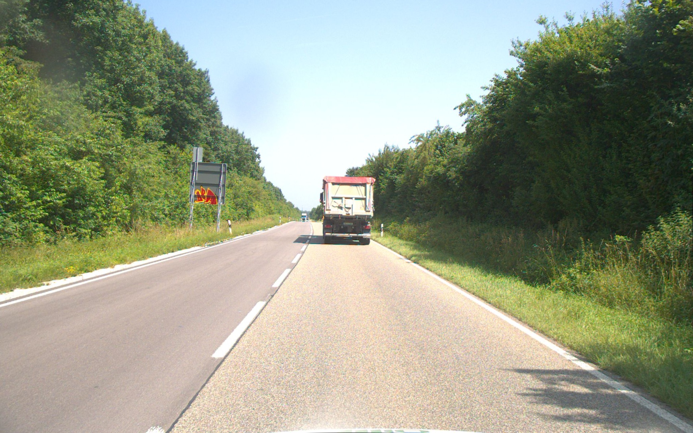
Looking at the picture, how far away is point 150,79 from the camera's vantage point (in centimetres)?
3808

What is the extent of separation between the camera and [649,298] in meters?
9.76

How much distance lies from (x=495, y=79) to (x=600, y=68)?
8.85 m

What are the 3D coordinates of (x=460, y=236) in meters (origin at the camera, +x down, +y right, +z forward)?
(0.97, 4.62, 24.83)

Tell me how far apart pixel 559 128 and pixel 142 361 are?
16738mm

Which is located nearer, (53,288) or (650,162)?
(53,288)

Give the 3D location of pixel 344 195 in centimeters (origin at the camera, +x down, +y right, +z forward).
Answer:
(-86, -37, 2920)

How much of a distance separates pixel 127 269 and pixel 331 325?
9.03 m

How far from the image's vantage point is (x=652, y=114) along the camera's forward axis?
521 inches

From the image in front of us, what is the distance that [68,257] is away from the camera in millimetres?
14308

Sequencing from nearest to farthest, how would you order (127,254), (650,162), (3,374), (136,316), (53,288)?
1. (3,374)
2. (136,316)
3. (53,288)
4. (650,162)
5. (127,254)

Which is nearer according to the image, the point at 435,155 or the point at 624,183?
the point at 624,183

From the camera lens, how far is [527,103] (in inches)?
733

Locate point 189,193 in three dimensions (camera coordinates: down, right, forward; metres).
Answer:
(-1.36, -11.82, 42.27)

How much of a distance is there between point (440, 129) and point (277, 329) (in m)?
42.9

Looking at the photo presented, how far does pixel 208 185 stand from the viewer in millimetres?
37233

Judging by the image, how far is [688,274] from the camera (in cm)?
925

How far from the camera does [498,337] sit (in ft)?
24.7

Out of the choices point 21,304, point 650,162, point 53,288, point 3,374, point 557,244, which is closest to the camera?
point 3,374

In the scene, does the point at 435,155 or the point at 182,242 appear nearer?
the point at 182,242

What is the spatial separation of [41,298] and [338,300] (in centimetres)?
507

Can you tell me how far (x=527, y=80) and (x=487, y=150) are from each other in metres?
9.93

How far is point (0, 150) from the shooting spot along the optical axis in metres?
17.7
